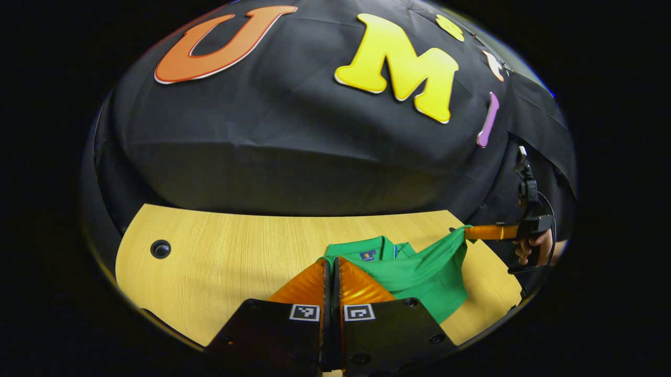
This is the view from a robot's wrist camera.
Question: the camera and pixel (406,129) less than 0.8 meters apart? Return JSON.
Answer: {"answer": true}

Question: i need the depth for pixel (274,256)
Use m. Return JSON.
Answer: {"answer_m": 0.268}

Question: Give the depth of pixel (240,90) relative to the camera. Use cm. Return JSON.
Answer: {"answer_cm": 19.6}

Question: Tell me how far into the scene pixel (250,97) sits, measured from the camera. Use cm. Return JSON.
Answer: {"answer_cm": 21.1}

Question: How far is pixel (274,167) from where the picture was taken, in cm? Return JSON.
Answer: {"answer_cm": 29.4}

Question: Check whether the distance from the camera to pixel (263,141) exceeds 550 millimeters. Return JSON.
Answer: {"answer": false}

